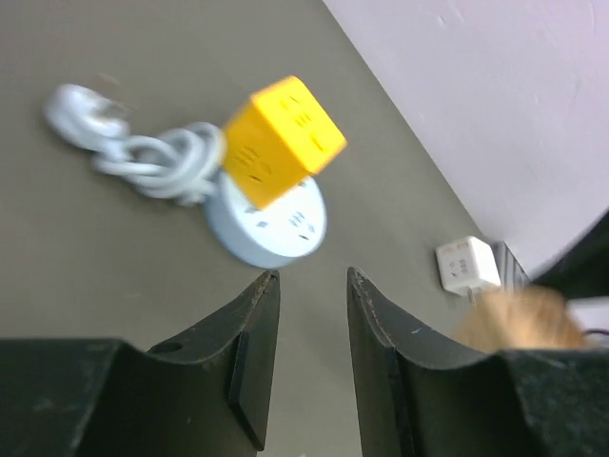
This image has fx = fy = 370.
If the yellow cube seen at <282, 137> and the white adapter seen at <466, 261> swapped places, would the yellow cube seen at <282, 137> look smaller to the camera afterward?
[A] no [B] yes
[B]

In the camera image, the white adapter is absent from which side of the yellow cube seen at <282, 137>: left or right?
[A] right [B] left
[B]

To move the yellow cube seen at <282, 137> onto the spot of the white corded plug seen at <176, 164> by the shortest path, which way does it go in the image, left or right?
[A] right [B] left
[B]

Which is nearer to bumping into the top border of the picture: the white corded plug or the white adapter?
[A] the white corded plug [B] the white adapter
[A]

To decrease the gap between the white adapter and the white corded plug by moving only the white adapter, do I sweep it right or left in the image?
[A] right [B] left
[B]

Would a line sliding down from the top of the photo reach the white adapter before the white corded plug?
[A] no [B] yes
[A]

